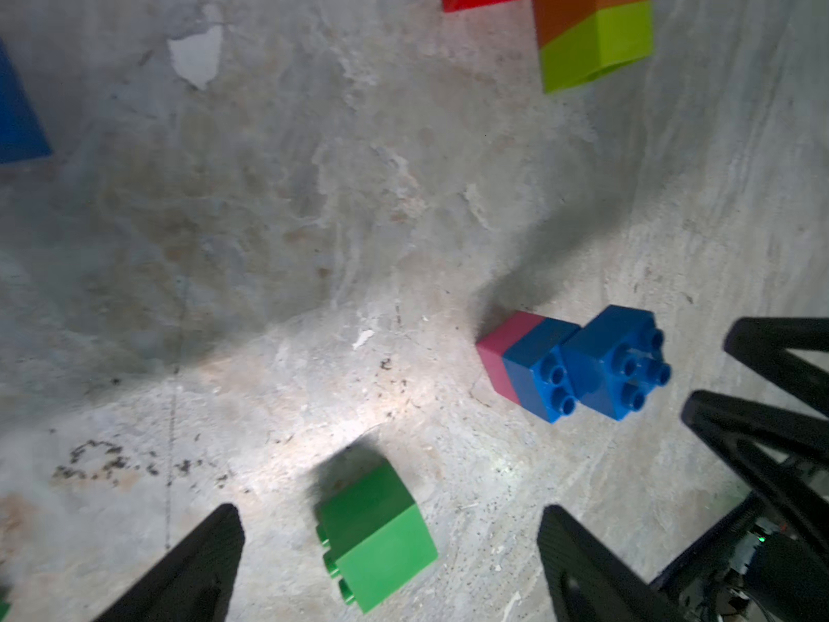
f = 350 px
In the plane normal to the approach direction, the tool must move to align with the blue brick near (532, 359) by 6 centimetres right and 0 centimetres up.
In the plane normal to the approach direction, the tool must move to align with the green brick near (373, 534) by 1 centimetre left and 5 centimetres down.
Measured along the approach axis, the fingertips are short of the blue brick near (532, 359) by 7 centimetres.
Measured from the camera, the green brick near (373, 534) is 14 centimetres away.
